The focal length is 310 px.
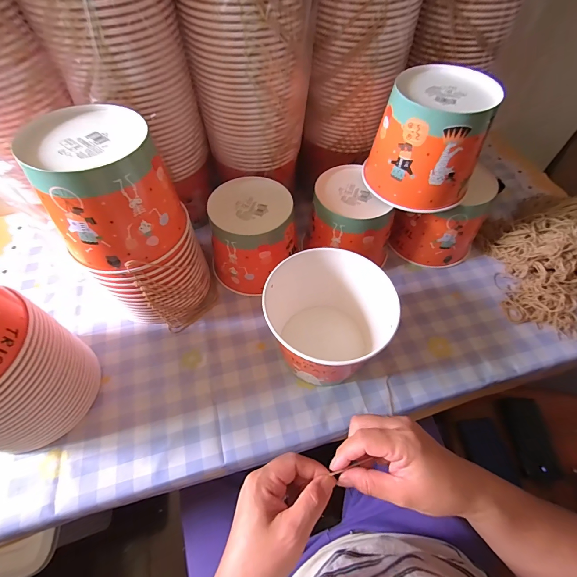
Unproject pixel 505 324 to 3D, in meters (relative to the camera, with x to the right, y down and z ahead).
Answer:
(0.359, 0.060, 0.515)

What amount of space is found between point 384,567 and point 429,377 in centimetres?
23.9

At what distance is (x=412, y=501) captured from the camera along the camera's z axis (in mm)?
261

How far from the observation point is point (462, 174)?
429 millimetres

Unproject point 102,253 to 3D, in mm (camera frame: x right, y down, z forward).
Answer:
(-224, -42, 375)

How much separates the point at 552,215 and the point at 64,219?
0.774 m

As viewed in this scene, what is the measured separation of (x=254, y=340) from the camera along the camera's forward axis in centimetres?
49.7

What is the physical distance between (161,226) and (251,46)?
0.249 metres

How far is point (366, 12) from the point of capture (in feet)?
1.296

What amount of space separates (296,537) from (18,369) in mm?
322

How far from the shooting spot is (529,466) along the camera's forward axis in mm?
649

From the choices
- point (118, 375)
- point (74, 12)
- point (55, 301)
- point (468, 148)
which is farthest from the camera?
point (55, 301)

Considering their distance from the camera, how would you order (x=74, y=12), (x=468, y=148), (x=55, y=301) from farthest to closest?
(x=55, y=301) > (x=468, y=148) > (x=74, y=12)

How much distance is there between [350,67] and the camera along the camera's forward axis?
1.474ft

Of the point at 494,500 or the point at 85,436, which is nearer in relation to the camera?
the point at 494,500

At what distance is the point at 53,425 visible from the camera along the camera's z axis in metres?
0.394

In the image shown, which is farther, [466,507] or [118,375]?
[118,375]

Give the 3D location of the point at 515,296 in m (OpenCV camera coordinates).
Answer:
(0.393, 0.013, 0.539)

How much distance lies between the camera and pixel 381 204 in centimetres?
48.2

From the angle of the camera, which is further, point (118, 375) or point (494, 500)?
point (118, 375)

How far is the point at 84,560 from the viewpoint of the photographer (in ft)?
3.306

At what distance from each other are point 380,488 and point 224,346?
296 millimetres

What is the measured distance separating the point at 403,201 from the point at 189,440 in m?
0.452
